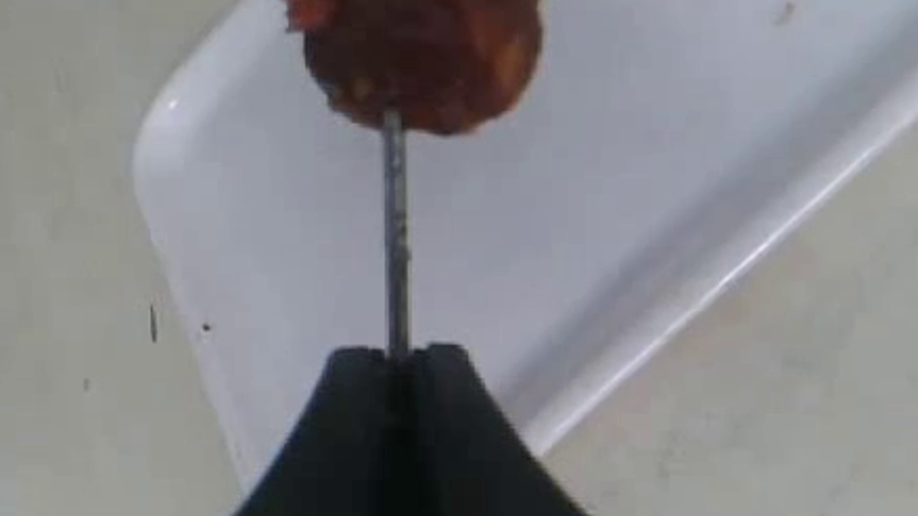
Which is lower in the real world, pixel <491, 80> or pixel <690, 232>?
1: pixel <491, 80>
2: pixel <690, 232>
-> 2: pixel <690, 232>
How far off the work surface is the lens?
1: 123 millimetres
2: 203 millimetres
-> 2: 203 millimetres
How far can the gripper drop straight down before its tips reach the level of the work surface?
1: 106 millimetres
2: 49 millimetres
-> 1: 106 millimetres
